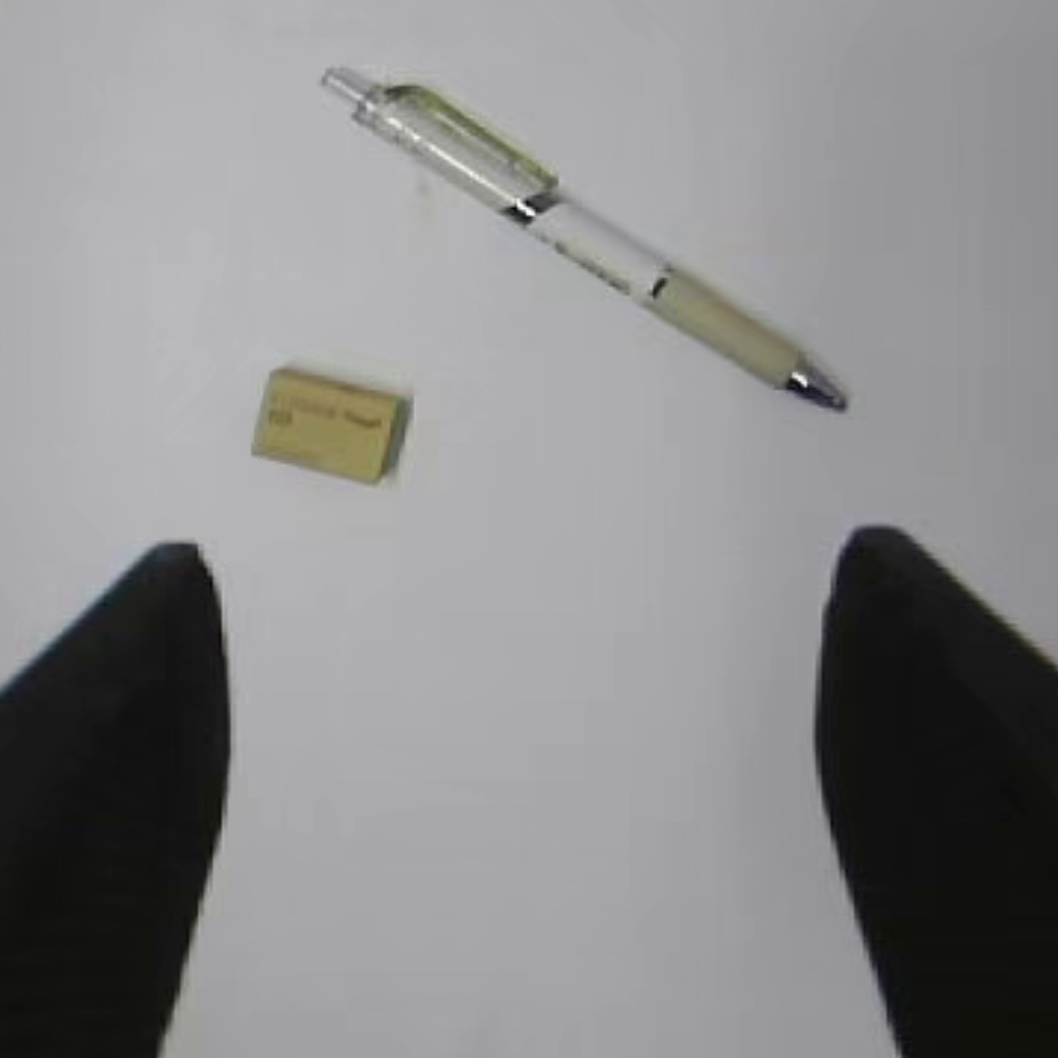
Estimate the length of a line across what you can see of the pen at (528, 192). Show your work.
Real span ≈ 14.6 cm
Edge pixels: (337, 68), (847, 400)
Apparent span = √((847 − 337)² + (400 − 68)²) = 609 px
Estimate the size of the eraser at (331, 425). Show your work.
Real span ≈ 3.5 cm
Edge pixels: (261, 408), (401, 443)
Apparent span = √((401 − 261)² + (443 − 408)²) = 144 px
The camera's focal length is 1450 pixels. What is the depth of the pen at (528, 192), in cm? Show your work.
Distance = focal length × real span / apparent span = 1450 × 14.6 / 609 = 34.8 cm
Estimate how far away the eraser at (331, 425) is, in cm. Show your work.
Distance = focal length × real span / apparent span = 1450 × 3.5 / 144 = 35.2 cm
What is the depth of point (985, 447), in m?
0.352
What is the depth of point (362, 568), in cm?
36.3
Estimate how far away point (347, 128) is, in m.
0.349
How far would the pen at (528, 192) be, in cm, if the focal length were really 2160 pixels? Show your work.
Distance = focal length × real span / apparent span = 2160 × 14.6 / 609 = 51.8 cm
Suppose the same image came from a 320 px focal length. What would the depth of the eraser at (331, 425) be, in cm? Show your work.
Distance = focal length × real span / apparent span = 320 × 3.5 / 144 = 7.8 cm
